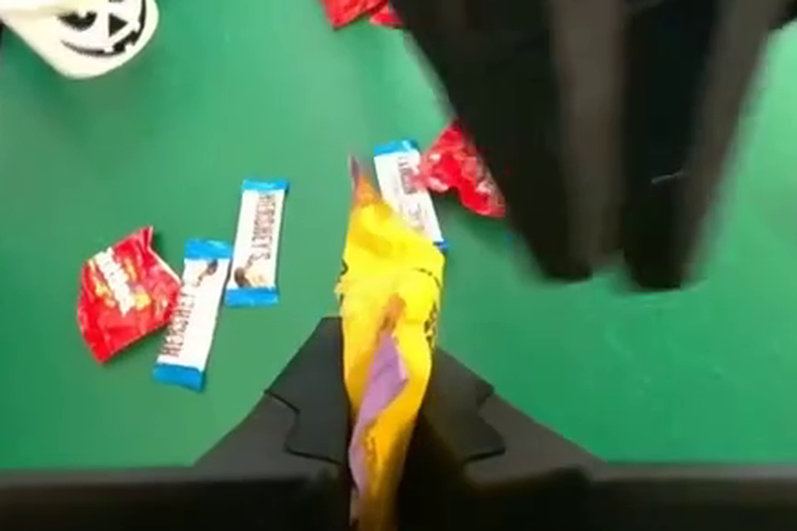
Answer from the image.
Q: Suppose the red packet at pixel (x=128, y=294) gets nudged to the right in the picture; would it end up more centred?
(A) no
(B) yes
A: (B) yes
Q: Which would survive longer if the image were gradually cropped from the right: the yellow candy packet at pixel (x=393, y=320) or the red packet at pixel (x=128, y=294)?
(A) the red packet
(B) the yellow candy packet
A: (A) the red packet
